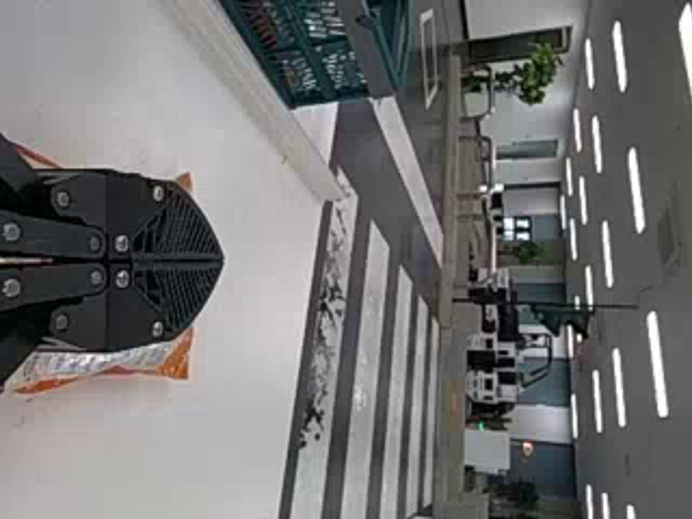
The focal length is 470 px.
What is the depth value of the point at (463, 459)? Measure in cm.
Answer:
From the lens, the point at (463, 459) is about 731.6 cm away.
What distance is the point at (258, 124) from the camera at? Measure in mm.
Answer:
The distance between the lens and the point at (258, 124) is 577 mm.
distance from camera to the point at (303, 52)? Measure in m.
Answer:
In camera coordinates, the point at (303, 52) has a depth of 0.554 m.
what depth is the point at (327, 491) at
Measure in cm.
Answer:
Along the camera's viewing axis, the point at (327, 491) is 268.0 cm out.
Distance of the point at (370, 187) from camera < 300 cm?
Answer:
no
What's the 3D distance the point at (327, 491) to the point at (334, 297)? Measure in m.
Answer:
The distance from the point at (327, 491) to the point at (334, 297) is 1.111 m.
